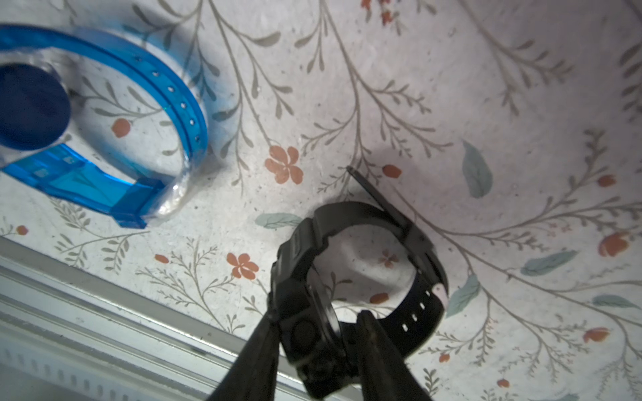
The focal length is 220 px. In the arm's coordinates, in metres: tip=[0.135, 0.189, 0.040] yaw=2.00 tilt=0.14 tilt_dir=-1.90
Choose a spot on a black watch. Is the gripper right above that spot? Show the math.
Black watch: pixel (295, 308)
Where the gripper would land: (325, 272)
Error right in the picture ≈ -0.009 m
Error up in the picture ≈ 0.015 m (measured parallel to the ground, though from here the point appears below the landing spot)
Picture right, in the arm's axes = (cos(yaw), sin(yaw)) = (cos(2.00), sin(2.00)) = (-0.416, 0.909)
Picture up, in the arm's axes = (-sin(yaw), cos(yaw)) = (-0.909, -0.416)
Move = error right × picture right + error up × picture up = -0.009 × (-0.416, 0.909) + 0.015 × (-0.909, -0.416) = (-0.010, -0.014) m
New position = tip + move = (0.135, 0.189) + (-0.010, -0.014) = (0.125, 0.175) m
Distance to move = √((-0.010)² + (-0.014)²) = 0.017 m
Lined up (within 0.02 m)? 0.017 < 0.02, so yes
